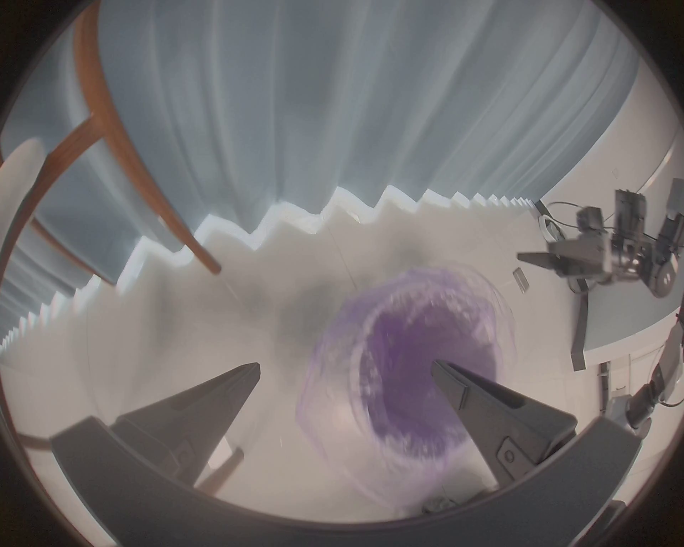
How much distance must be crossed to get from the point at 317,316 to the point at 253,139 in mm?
384

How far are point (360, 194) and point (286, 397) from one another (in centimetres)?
56.6

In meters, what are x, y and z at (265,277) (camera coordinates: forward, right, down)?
(0.426, -0.184, 0.009)

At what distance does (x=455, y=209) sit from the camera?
2.393 ft

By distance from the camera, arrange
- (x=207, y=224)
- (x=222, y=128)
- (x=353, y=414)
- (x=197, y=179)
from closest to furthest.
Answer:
(x=353, y=414)
(x=222, y=128)
(x=197, y=179)
(x=207, y=224)

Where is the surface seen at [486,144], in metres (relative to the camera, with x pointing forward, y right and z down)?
(0.448, 0.497, -0.446)

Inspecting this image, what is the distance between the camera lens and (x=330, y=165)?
1.217 feet

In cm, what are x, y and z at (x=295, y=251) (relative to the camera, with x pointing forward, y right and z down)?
(47.1, -11.9, -5.8)

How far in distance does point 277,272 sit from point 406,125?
0.45m

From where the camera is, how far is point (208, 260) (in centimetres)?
35.1

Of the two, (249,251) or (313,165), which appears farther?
(249,251)

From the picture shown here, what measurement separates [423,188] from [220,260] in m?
0.67

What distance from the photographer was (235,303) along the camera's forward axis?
0.39 metres

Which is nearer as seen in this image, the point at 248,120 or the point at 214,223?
the point at 248,120

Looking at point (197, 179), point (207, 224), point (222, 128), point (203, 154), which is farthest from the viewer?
point (207, 224)

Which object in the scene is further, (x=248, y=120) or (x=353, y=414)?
(x=248, y=120)

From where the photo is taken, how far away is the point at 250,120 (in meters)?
0.23

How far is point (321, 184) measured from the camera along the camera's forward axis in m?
0.40

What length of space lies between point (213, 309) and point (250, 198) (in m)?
0.26

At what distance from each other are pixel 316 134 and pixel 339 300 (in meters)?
0.36

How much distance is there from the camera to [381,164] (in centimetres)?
43.2

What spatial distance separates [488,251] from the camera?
666 mm

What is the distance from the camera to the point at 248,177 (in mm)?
315
